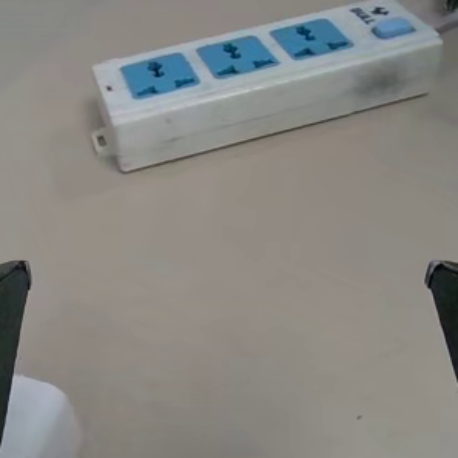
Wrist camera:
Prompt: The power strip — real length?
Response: approximately 174 mm

